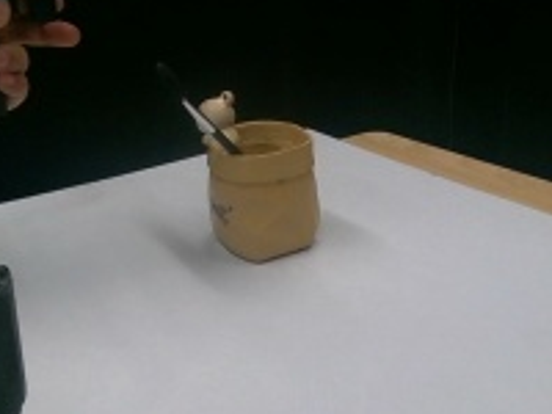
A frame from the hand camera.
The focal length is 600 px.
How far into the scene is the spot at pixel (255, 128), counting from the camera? around 17.1 inches
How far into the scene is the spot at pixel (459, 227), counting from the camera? around 17.4 inches
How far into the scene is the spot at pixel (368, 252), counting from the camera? around 16.3 inches
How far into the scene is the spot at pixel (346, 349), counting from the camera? around 12.4 inches
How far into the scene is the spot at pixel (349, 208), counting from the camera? around 19.1 inches
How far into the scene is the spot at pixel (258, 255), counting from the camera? around 15.9 inches
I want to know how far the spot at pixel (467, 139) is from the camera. around 62.4 inches
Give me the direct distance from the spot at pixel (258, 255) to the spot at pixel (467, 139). around 51.2 inches
